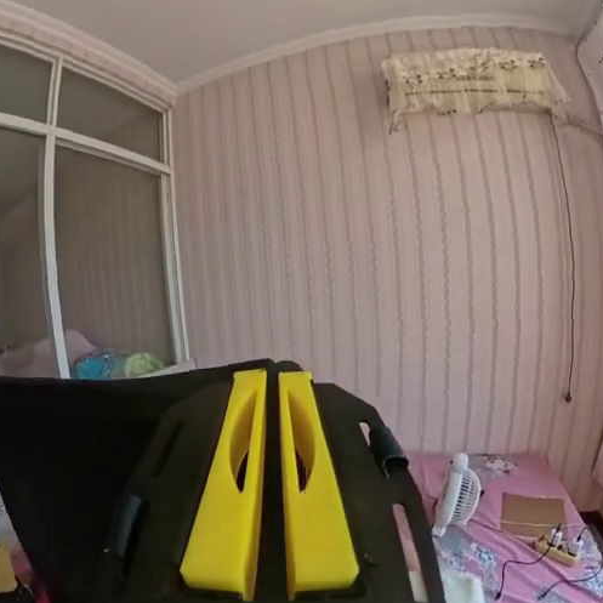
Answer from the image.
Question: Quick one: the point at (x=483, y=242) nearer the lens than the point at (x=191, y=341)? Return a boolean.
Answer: true

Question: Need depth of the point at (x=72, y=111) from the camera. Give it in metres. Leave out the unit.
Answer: 1.67

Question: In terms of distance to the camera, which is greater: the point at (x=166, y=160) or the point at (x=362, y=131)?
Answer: point at (x=166, y=160)

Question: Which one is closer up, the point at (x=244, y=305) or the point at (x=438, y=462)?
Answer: point at (x=438, y=462)

